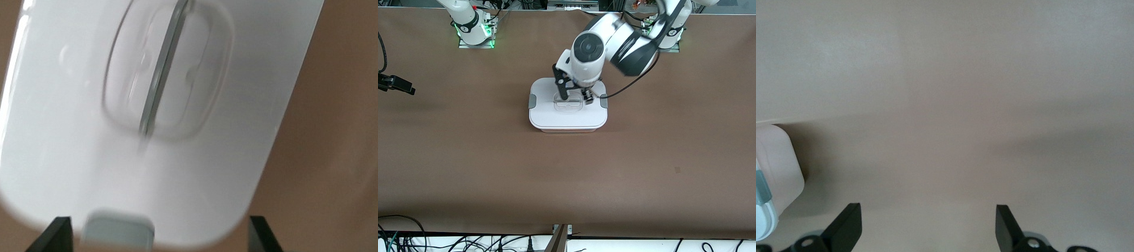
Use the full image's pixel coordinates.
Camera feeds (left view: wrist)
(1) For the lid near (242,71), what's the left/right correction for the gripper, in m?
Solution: 0.066 m right
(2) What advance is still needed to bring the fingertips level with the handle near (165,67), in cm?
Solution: roughly 10.9 cm
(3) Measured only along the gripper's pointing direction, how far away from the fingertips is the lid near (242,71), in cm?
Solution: roughly 12.2 cm
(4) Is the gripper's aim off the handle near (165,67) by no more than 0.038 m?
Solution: no
